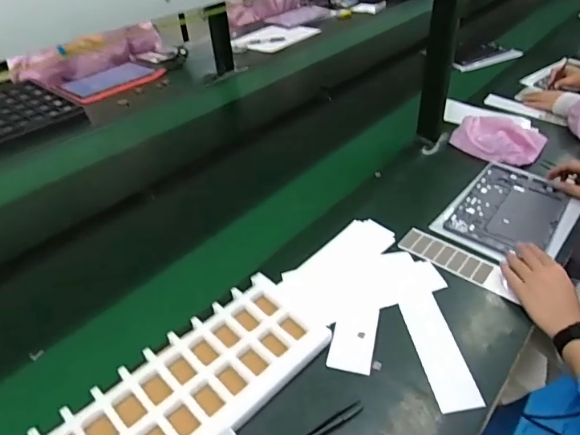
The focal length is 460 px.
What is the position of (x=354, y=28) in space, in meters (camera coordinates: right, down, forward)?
(0.226, -0.660, 1.577)

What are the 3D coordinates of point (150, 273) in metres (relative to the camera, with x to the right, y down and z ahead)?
(-0.217, 0.087, 0.753)

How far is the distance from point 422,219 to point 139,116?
799mm

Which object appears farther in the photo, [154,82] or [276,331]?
[154,82]

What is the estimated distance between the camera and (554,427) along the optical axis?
26.51 inches

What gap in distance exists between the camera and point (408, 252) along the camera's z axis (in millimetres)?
762

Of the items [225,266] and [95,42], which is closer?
[225,266]

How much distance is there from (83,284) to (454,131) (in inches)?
31.30

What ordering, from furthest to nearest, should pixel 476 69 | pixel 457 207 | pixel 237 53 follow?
pixel 237 53 > pixel 476 69 > pixel 457 207

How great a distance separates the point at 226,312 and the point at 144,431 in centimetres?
17.2

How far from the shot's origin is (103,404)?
56.4 cm

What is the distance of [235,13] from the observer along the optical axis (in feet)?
6.487

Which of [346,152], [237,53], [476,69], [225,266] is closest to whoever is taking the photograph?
[225,266]

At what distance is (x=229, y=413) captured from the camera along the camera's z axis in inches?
21.45

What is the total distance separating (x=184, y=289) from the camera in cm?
68.8

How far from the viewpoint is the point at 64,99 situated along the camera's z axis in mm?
1200

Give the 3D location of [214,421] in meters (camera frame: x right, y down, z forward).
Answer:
(-0.084, 0.231, 0.542)

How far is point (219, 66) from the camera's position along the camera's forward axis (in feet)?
4.425

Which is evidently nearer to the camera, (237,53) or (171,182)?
(171,182)

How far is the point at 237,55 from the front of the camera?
4.740 feet

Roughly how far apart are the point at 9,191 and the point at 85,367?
0.541 meters

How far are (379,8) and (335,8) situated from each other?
19.3 cm

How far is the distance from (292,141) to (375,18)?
2.352 feet
